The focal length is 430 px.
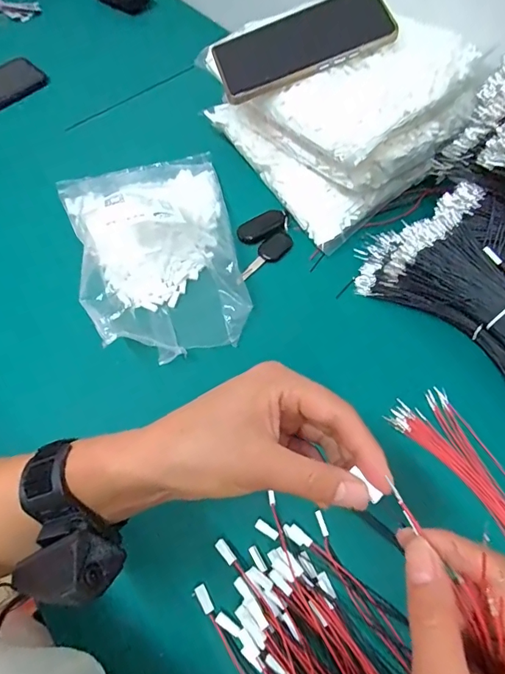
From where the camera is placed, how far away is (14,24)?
765 millimetres

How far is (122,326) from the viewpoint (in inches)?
15.14

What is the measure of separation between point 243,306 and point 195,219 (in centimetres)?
12.8

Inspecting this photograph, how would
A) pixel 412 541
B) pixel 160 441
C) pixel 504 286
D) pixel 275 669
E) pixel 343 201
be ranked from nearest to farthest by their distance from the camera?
pixel 412 541, pixel 160 441, pixel 275 669, pixel 504 286, pixel 343 201

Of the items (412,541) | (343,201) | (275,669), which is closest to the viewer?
(412,541)

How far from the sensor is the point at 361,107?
1.265 ft

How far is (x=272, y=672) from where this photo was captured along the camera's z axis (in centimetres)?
30.6

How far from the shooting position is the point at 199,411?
0.228m

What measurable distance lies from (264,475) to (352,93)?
0.357 metres

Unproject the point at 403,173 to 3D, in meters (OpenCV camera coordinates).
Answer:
(0.160, -0.173, 0.460)

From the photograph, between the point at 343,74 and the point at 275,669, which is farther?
the point at 343,74

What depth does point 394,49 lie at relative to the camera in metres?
0.413

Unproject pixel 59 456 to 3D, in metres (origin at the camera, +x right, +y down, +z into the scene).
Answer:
(-0.110, 0.069, 0.248)

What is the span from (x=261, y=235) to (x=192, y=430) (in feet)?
1.052

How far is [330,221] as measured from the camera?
47.3cm

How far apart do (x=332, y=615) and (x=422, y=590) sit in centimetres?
16.4

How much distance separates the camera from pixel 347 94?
1.314ft

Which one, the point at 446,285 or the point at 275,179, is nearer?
the point at 446,285

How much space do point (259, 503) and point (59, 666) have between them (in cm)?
16.7

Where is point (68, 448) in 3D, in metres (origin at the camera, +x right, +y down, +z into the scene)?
(-0.107, 0.065, 0.253)

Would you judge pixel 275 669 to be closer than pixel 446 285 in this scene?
Yes

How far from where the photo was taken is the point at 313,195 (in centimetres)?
47.8
